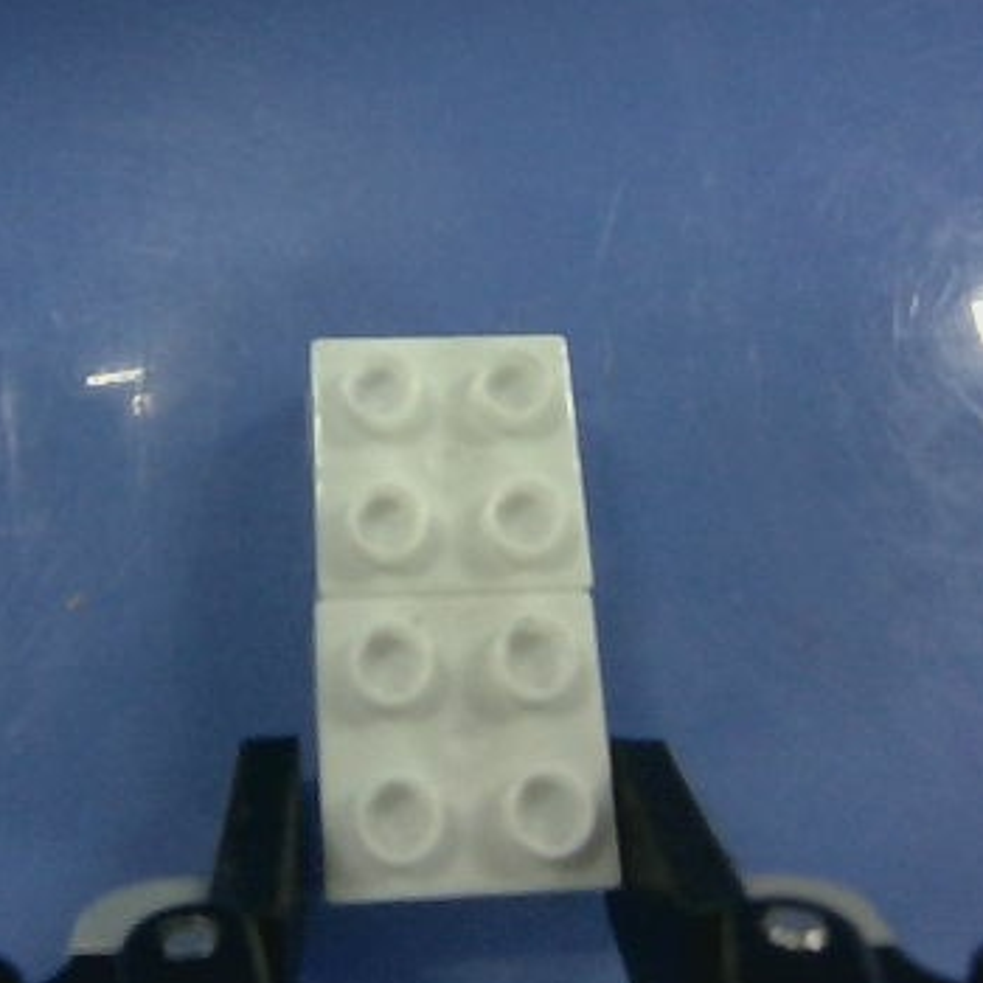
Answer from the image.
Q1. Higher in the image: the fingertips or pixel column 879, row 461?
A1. Pixel column 879, row 461

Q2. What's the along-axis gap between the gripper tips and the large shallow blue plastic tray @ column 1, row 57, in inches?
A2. About 1.9 inches

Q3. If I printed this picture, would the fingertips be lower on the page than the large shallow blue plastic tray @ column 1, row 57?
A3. Yes

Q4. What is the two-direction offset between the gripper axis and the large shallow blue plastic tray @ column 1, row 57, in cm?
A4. 6.5 centimeters left, then 9.7 centimeters up

